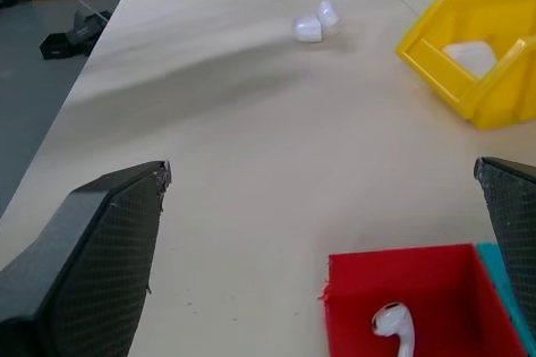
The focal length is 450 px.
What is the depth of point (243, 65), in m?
0.474
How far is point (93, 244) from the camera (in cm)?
6.6
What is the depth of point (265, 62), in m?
0.475
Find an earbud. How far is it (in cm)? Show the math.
Position in the image: (392, 320)
Edge pixels: (383, 308), (412, 356)
Span in the image = sqrt((412 - 383)**2 + (356 - 308)**2) = 56 px
True span ~ 2.3 cm
Distance from the camera = focal length * true span / span in the image = 450 * 2.3 / 56 = 18.5 cm
